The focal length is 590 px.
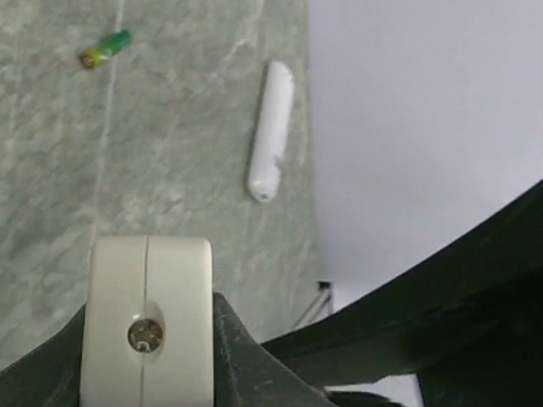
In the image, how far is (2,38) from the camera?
267 mm

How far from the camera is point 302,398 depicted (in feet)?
0.262

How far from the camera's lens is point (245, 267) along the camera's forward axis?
55.4cm

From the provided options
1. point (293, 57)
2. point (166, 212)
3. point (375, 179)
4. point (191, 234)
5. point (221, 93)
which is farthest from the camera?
point (375, 179)

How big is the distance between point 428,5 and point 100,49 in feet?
1.638

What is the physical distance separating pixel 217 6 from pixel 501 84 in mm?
378

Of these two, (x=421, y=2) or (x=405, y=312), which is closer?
(x=405, y=312)

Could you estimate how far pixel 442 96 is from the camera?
73.3cm

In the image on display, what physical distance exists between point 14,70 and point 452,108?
1.874 feet

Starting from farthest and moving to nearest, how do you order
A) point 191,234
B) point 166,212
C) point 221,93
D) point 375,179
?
point 375,179, point 221,93, point 191,234, point 166,212

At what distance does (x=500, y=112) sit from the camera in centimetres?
71.7

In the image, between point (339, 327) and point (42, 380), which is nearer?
point (42, 380)

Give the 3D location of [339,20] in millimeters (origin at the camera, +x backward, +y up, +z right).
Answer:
(-752, 226, 82)

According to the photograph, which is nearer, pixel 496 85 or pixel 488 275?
pixel 488 275

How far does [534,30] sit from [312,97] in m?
0.257

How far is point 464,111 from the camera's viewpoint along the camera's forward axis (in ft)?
2.391

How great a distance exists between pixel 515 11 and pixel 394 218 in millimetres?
271

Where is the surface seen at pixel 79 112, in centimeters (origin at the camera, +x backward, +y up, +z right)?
(-32.3, 5.2, -10.9)

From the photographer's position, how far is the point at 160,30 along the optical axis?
40.4 cm

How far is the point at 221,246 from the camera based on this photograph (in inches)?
19.78

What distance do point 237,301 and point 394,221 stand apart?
1.035 ft

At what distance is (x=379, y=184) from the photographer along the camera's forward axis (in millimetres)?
779

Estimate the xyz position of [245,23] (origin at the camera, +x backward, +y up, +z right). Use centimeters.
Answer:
(-54.5, 16.5, -2.5)
